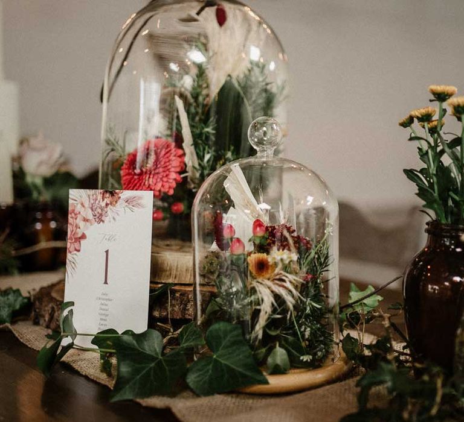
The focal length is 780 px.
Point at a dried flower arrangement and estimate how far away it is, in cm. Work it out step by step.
Pixel: (198, 114)
Edges: (154, 219), (258, 18)
Apparent size = √((258 - 154)² + (219 - 18)²) = 226 px
Actual size ≈ 24.6 cm
Depth = focal length × actual size / apparent size = 780 × 24.6 / 226 = 84.9 cm
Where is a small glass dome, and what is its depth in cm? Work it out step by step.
Pixel: (270, 253)
Edges: (254, 121), (292, 365)
Apparent size = √((292 - 254)² + (365 - 121)²) = 247 px
Actual size ≈ 21.8 cm
Depth = focal length × actual size / apparent size = 780 × 21.8 / 247 = 68.8 cm
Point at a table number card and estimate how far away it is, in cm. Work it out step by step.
Pixel: (108, 260)
Edges: (91, 346), (110, 190)
Apparent size = √((110 - 91)² + (346 - 190)²) = 157 px
Actual size ≈ 15.0 cm
Depth = focal length × actual size / apparent size = 780 × 15.0 / 157 = 74.5 cm
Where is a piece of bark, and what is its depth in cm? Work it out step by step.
Pixel: (157, 310)
Edges: (32, 308), (208, 301)
Apparent size = √((208 - 32)² + (308 - 301)²) = 176 px
Actual size ≈ 17.3 cm
Depth = focal length × actual size / apparent size = 780 × 17.3 / 176 = 76.7 cm
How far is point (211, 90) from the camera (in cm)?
85.3
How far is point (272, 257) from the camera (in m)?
0.658
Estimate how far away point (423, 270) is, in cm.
64.5
